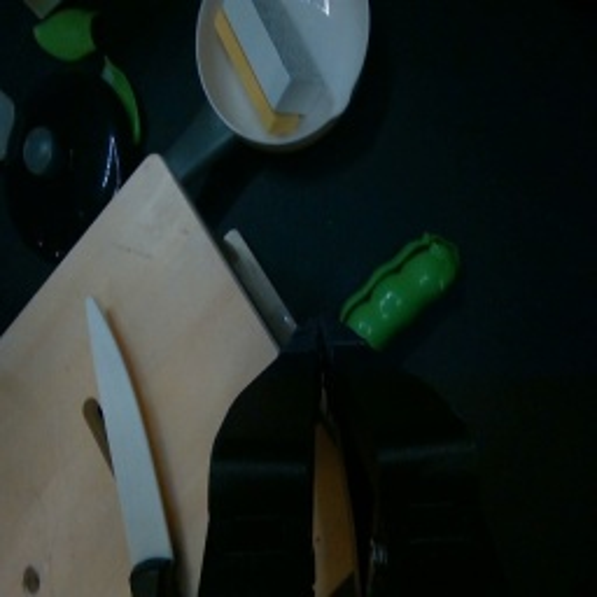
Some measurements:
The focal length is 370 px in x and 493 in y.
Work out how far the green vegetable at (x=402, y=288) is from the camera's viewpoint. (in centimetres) It's 20.2 centimetres away.
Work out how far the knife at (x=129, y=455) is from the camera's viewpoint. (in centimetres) It's 13.7 centimetres away.
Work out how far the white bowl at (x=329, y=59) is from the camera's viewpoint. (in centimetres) It's 23.7 centimetres away.
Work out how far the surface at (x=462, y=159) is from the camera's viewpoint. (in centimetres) It's 22.8 centimetres away.
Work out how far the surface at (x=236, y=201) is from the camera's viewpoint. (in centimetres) It's 25.4 centimetres away.
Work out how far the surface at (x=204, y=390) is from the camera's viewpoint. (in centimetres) It's 13.8 centimetres away.
